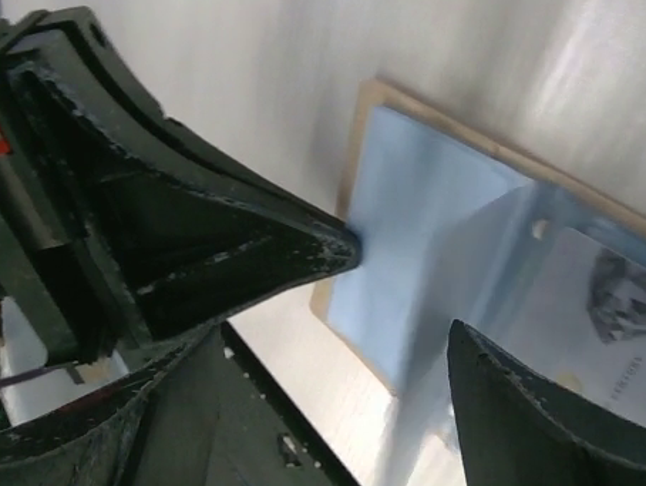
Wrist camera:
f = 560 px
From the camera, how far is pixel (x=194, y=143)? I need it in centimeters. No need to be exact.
19
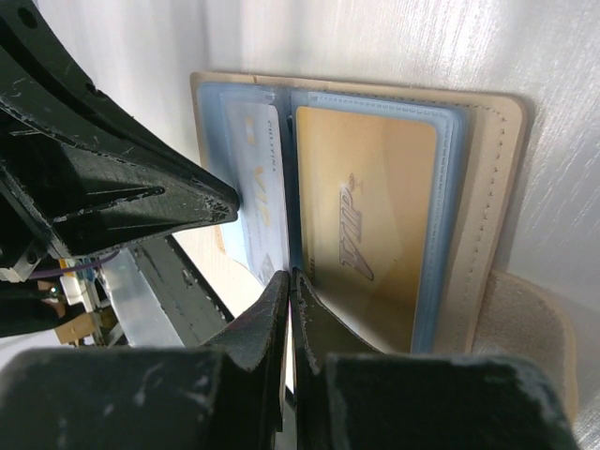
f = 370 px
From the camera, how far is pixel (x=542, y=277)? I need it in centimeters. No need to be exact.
8
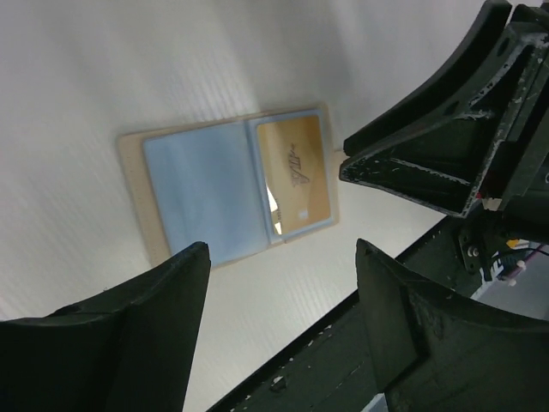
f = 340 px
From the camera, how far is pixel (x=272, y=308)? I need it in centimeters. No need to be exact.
28
